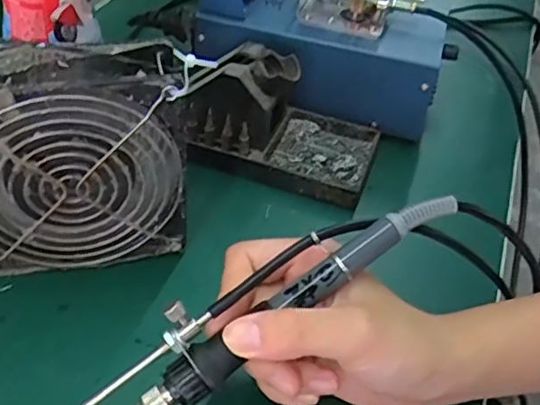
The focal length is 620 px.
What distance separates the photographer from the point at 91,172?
0.31 metres

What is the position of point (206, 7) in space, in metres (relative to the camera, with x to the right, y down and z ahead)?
(-0.046, -0.140, 0.443)

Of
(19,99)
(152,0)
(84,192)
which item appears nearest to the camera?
(19,99)

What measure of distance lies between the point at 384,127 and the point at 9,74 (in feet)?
0.89

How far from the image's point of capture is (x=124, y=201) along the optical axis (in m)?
0.33

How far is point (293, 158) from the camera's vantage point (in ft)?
1.44

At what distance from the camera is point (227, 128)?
1.359ft

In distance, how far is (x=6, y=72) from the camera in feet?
0.94

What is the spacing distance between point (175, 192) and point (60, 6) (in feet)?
0.46

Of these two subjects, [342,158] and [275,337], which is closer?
[275,337]

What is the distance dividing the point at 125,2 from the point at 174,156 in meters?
0.33

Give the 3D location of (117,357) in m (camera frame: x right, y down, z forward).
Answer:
(-0.077, 0.079, 0.311)

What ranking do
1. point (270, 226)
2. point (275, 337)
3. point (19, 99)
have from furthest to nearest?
1. point (270, 226)
2. point (19, 99)
3. point (275, 337)

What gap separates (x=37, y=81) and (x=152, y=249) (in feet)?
0.40

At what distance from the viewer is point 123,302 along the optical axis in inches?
13.37

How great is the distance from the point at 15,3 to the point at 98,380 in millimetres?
227

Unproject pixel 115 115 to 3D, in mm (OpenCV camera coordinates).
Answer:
(-73, -41, 291)

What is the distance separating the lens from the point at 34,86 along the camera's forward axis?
0.906 feet

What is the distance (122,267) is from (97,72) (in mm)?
117

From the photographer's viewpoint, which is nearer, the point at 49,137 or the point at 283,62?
the point at 49,137

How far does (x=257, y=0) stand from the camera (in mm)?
470

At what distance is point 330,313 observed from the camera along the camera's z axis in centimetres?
24.6

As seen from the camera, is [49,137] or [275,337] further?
[49,137]
